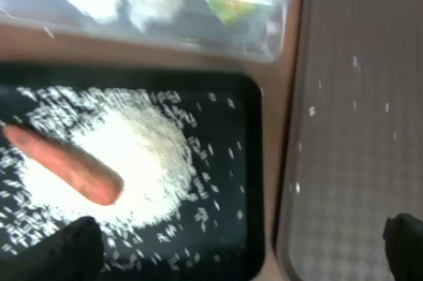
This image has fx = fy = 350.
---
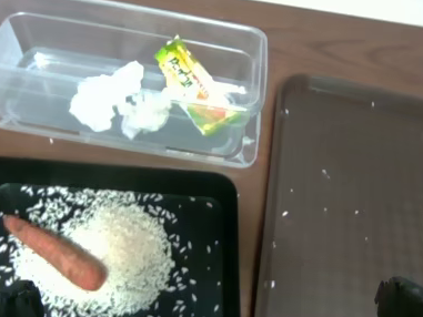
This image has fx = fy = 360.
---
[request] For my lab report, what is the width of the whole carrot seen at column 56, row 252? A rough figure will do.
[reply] 0.03m
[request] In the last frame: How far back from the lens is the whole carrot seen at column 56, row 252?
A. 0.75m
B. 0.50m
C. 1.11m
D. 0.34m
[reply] D
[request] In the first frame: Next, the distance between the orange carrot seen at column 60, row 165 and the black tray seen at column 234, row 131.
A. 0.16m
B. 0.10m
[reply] A
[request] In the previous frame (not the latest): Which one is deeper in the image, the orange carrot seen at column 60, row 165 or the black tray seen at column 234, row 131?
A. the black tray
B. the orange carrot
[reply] A
